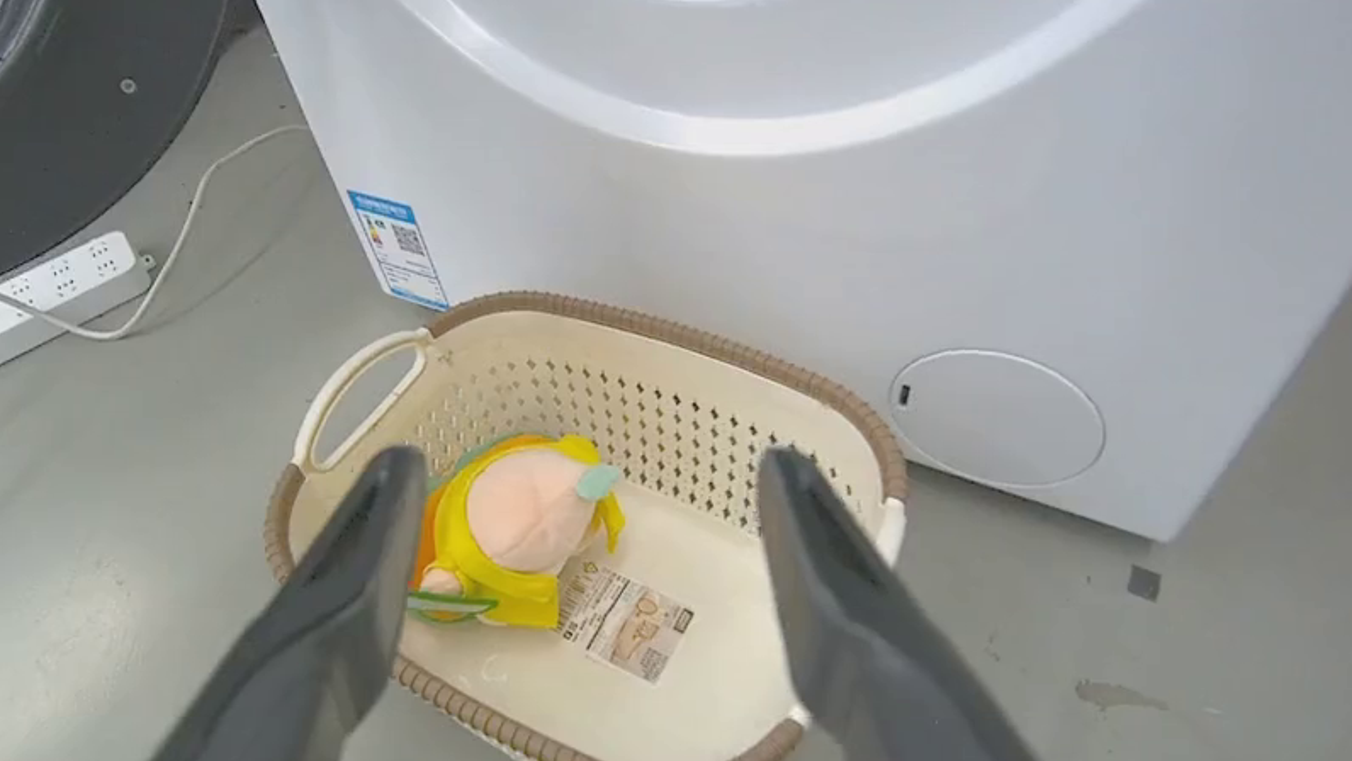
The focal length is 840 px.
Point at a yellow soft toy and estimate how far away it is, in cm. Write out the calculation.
Location: (522, 501)
Opposite edges: (512, 624), (524, 435)
Size in the image = sqrt((524 - 512)^2 + (624 - 435)^2) = 189 px
True size ≈ 10.4 cm
Distance = focal length * true size / size in the image = 840 * 10.4 / 189 = 46.2 cm
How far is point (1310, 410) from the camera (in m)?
0.550
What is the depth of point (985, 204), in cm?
38.1
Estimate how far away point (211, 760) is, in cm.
7.0
